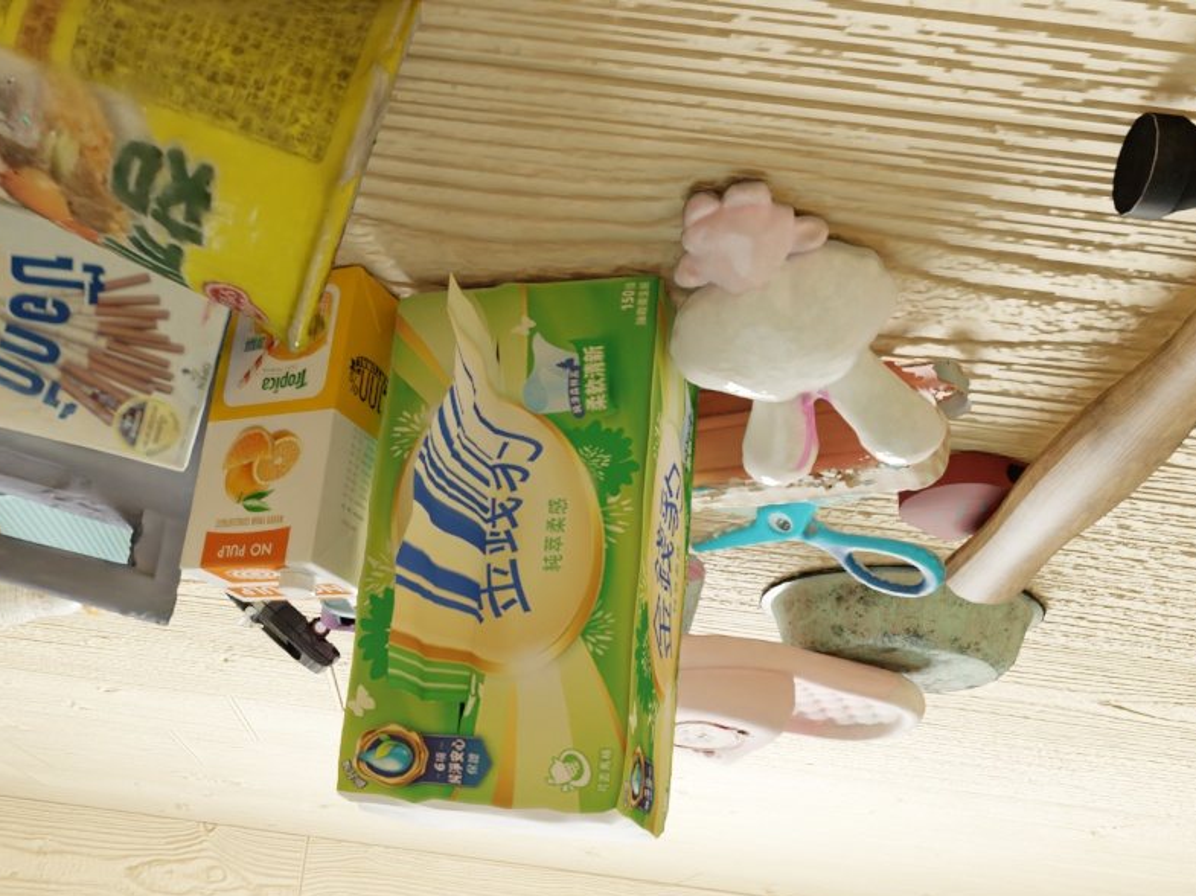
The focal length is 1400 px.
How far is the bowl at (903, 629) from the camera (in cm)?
80.9
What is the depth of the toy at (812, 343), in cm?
46.9
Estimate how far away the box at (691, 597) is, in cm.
81.1
